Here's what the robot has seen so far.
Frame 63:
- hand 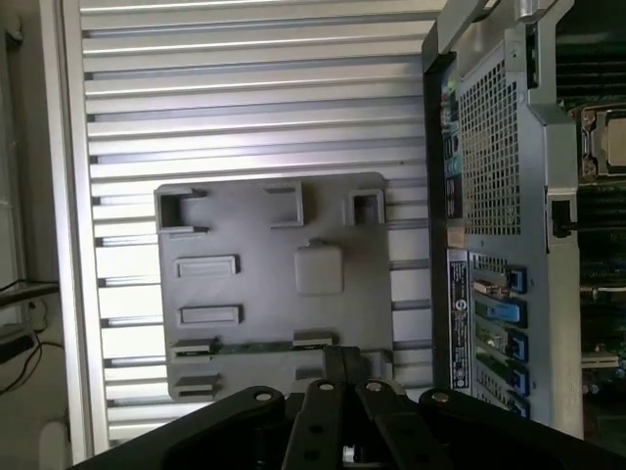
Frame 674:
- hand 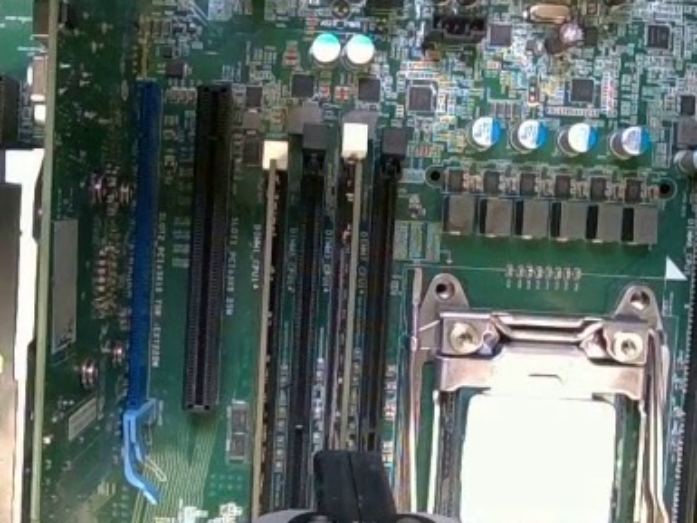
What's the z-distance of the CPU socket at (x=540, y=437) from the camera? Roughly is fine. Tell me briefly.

The camera is 204 millimetres from the CPU socket at (x=540, y=437).

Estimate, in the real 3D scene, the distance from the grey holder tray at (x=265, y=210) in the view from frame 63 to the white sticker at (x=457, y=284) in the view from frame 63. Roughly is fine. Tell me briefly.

My estimate is 191 millimetres.

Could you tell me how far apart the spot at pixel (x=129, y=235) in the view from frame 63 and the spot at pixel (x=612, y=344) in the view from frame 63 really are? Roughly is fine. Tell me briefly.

Looks like 468 millimetres.

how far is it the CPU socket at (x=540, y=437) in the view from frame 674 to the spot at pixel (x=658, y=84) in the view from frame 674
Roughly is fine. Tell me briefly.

106 millimetres

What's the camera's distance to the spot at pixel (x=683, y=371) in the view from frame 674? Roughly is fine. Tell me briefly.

213 millimetres or so.

